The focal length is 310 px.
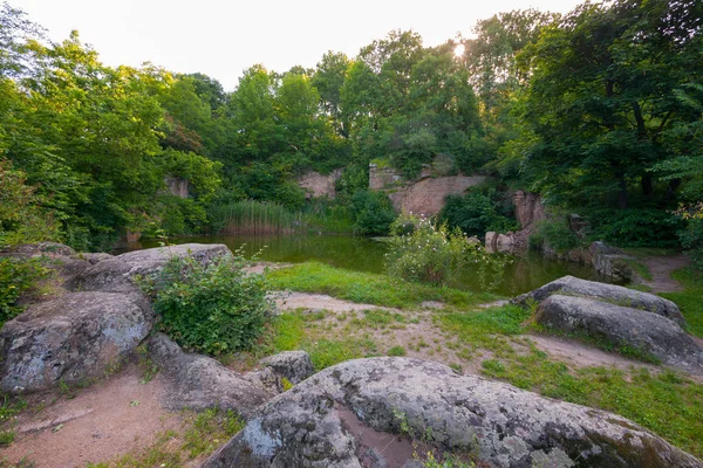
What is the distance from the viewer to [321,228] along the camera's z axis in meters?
26.5

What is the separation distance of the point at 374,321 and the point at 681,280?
819 centimetres

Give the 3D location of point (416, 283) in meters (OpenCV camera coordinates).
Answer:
(1.56, 1.20, 7.50)

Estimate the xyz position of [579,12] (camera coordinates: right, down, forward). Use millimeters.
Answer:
(7483, -7290, 10242)

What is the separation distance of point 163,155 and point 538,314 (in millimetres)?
13150

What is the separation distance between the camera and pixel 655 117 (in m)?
9.99

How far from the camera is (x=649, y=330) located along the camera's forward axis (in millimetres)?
4520

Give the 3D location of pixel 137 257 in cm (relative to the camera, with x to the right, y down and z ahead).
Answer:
(-310, 35, 452)

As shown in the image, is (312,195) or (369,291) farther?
(312,195)

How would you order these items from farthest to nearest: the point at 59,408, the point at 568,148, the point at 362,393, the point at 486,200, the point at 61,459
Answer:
the point at 486,200 → the point at 568,148 → the point at 59,408 → the point at 61,459 → the point at 362,393

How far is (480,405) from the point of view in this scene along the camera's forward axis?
1.54m

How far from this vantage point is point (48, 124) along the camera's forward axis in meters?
7.39

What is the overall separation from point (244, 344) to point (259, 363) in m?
0.39

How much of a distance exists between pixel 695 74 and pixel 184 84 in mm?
25080

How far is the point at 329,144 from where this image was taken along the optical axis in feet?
99.3

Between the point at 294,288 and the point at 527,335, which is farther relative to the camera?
the point at 294,288

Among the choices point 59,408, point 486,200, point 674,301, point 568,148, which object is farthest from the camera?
point 486,200

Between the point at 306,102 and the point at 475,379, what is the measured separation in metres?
32.4

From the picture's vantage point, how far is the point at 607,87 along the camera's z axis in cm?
1017

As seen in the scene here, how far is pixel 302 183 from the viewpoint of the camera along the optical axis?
2880 cm

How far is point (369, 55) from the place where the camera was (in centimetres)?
3269

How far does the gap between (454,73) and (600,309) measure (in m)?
26.7

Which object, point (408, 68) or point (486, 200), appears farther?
point (408, 68)
